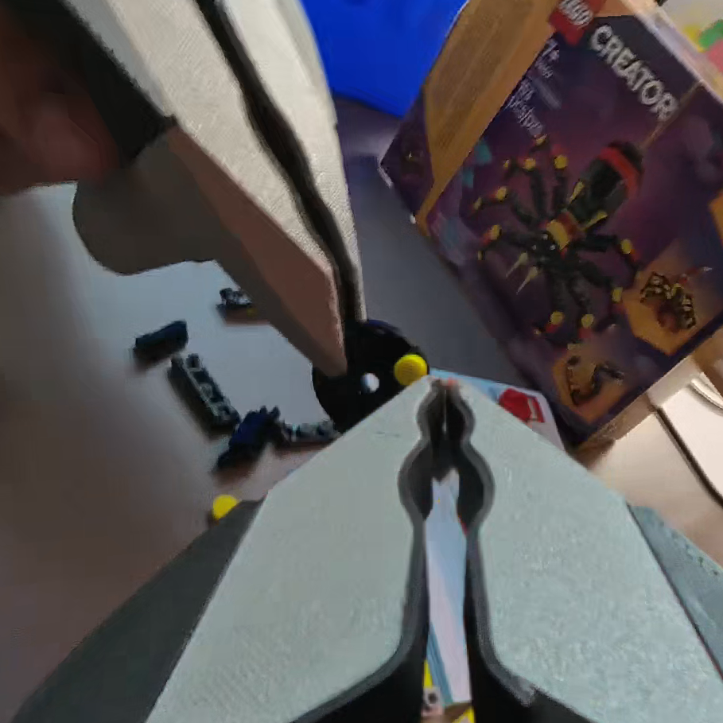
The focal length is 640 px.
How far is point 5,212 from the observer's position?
0.23 metres

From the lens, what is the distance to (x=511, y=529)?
0.285 ft

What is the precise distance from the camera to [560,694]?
62 mm

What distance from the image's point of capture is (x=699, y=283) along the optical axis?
0.24 meters

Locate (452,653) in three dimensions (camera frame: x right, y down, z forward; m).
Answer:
(0.030, 0.091, 0.186)

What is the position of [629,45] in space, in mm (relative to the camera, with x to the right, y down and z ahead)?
(110, -123, 260)

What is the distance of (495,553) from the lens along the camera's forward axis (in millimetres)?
83

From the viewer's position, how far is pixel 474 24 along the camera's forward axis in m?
0.32

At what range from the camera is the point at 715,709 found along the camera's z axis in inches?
2.29

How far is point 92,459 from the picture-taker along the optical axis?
0.18 metres

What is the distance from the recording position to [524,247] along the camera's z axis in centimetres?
30.5
